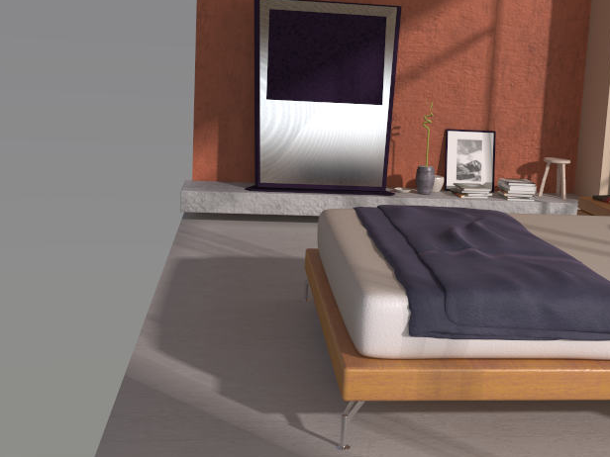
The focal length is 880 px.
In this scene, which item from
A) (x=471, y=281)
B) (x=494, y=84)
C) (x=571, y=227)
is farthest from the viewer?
(x=494, y=84)

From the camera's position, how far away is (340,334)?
3536mm

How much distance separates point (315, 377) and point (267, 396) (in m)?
0.30

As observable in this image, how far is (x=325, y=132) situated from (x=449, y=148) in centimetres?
124

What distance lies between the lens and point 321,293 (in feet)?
13.6

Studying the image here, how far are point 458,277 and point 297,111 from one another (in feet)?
13.5

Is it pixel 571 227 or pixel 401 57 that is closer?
pixel 571 227

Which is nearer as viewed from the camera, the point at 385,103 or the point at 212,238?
the point at 212,238

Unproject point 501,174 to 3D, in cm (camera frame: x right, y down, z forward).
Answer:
(180, -49, 792)

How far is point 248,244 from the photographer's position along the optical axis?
654 centimetres

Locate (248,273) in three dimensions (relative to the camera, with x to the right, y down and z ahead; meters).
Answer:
(-0.36, 0.29, 5.70)

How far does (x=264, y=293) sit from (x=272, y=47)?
2657 millimetres

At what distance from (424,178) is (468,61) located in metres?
1.17

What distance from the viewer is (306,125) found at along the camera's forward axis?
7259mm

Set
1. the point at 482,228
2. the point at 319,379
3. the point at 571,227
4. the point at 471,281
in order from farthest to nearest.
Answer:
the point at 571,227
the point at 482,228
the point at 319,379
the point at 471,281

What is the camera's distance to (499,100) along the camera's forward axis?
7.78m

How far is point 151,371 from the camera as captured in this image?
394 cm

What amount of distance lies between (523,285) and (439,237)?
82cm

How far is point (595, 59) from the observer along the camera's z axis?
7.55 metres

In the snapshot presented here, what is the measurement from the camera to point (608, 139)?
24.1 feet

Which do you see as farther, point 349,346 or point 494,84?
point 494,84

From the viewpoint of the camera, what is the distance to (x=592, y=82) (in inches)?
300

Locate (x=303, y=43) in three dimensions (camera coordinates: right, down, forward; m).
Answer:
(-0.01, -1.52, 7.16)
